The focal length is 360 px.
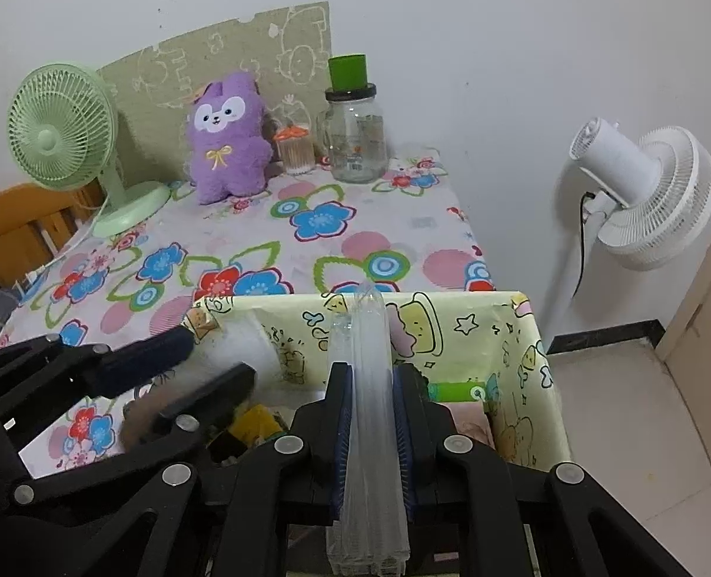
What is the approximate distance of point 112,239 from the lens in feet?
1.691

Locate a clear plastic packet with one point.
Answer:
[368,410]

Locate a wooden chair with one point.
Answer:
(15,227)

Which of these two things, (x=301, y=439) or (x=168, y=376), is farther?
(x=168, y=376)

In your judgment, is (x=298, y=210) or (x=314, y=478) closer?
(x=314, y=478)

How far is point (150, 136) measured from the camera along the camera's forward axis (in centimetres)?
59.6

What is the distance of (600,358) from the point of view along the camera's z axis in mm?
1025

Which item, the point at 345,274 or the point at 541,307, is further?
the point at 541,307

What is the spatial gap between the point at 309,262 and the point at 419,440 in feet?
1.072

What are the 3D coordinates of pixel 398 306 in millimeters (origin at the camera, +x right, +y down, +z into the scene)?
(23, 10, 194)

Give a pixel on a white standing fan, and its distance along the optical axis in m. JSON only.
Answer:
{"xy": [639, 192], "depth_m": 0.450}

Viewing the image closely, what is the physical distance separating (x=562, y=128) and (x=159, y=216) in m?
0.765

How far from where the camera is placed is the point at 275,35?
19.33 inches

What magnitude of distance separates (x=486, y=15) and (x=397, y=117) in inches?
9.97

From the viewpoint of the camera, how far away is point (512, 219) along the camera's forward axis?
0.724 m

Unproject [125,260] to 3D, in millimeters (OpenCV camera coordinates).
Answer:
(-341, -40, 457)

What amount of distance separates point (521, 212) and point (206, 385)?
2.423 feet

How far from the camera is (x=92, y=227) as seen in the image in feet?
1.786

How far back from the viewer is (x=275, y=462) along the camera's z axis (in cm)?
7.2

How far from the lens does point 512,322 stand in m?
0.185
